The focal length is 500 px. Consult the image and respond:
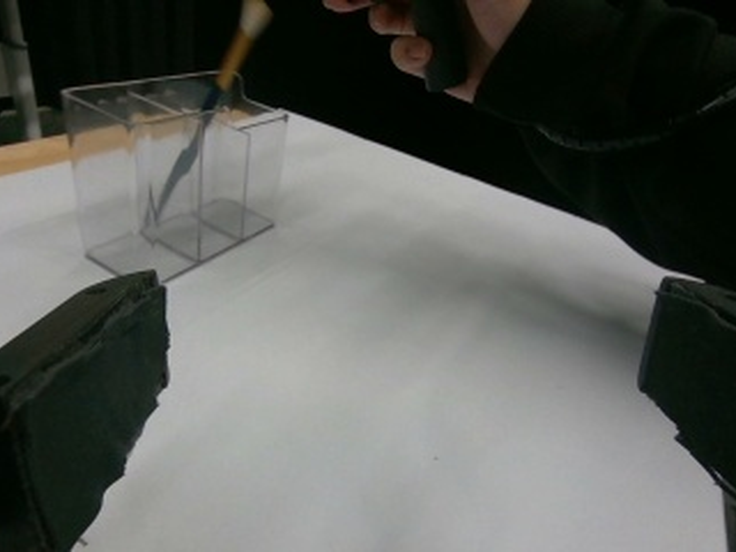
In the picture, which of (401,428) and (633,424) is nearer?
(401,428)

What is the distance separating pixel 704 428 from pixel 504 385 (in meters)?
0.21

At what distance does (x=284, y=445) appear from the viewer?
22.4 centimetres

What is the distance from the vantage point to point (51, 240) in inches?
12.44

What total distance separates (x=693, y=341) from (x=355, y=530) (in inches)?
6.29

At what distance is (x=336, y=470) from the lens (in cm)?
22.0

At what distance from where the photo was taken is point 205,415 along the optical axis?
0.23 m

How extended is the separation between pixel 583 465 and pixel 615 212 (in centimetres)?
14.5

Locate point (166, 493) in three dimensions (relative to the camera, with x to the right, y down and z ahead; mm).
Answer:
(-80, 86, 195)

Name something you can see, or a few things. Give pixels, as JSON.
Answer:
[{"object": "clear organiser", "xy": [175, 173]}, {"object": "brush", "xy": [205, 104]}]

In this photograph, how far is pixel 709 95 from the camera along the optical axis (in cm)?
24.9

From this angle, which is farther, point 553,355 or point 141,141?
point 553,355

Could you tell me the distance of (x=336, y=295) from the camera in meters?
0.33

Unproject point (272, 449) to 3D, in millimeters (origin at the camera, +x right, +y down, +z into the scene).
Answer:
(-43, 77, 221)

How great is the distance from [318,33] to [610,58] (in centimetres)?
97.9

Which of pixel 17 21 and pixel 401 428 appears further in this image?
pixel 17 21

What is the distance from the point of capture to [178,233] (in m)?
0.29

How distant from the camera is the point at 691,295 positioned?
0.08 meters
